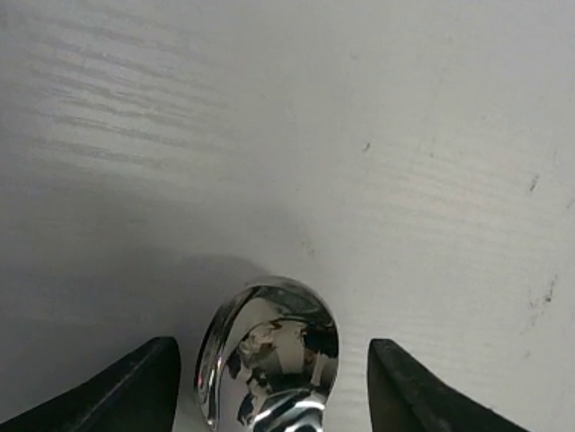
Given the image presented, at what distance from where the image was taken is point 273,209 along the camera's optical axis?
15.6 centimetres

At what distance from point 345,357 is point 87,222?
8.4 centimetres

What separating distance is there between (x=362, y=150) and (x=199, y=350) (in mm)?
69

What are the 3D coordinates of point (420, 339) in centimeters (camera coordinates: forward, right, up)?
(18.6, 4.2, -3.9)

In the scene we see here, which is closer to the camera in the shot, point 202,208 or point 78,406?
point 78,406

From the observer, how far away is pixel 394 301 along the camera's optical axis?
0.179 meters

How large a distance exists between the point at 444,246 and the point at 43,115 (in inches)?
4.68

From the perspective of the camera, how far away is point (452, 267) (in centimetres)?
18.8

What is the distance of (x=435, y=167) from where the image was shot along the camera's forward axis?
17.8 centimetres

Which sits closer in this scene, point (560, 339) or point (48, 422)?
point (48, 422)

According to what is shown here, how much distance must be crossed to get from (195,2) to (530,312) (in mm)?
151

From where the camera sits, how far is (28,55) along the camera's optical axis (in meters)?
0.125

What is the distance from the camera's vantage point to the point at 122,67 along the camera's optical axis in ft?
0.439

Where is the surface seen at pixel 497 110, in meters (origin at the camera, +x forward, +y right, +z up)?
(0.185, 0.064, 0.032)

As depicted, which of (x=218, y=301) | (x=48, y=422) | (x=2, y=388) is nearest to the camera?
(x=48, y=422)

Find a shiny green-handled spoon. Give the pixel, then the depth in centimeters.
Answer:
(267, 344), 13.5 centimeters

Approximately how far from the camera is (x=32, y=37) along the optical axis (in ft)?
0.411

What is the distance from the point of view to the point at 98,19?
130 mm
